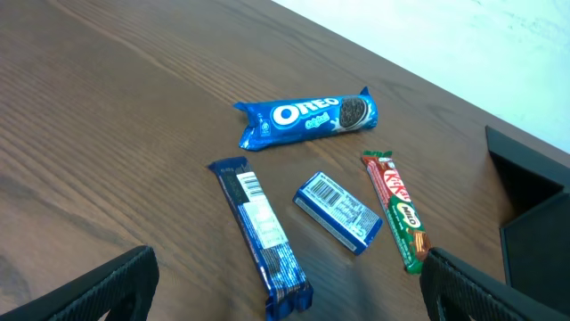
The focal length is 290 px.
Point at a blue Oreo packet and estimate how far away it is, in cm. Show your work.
Position in the image: (294, 120)
Edges: (305, 99), (309, 139)
Span in pixels = √((309 − 305)² + (139 − 99)²) = 40 px
True span ≈ 4.4 cm
Distance from the camera = focal length × true span / span in pixels = 290 × 4.4 / 40 = 31.9 cm
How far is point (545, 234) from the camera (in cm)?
26.7
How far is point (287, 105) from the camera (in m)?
0.303
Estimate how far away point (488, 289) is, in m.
0.066
